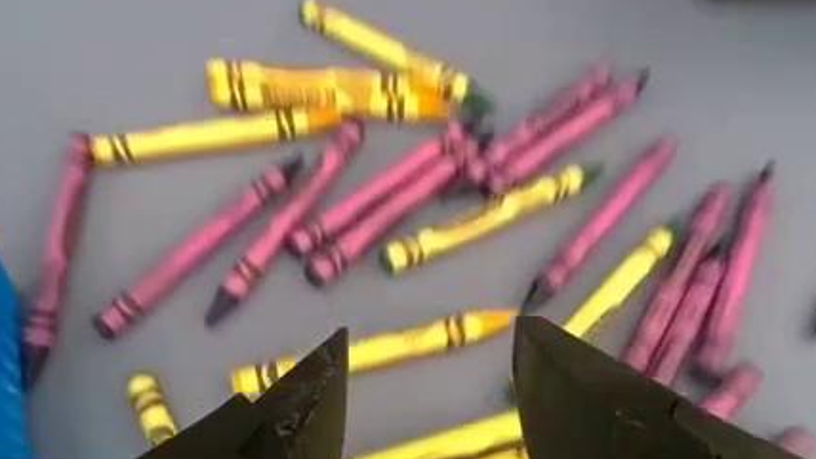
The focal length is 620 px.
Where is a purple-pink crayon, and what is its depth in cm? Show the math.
Pixel: (138, 299)
Edge pixels: (100, 331), (302, 160)
Apparent size = √((302 - 100)² + (331 - 160)²) = 265 px
True size ≈ 9.0 cm
Depth = focal length · true size / apparent size = 620 · 9.0 / 265 = 21.1 cm
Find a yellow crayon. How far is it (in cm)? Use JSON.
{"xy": [429, 242], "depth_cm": 21.1}
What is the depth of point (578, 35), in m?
0.265
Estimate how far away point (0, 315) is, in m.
0.176
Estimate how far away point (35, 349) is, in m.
0.191
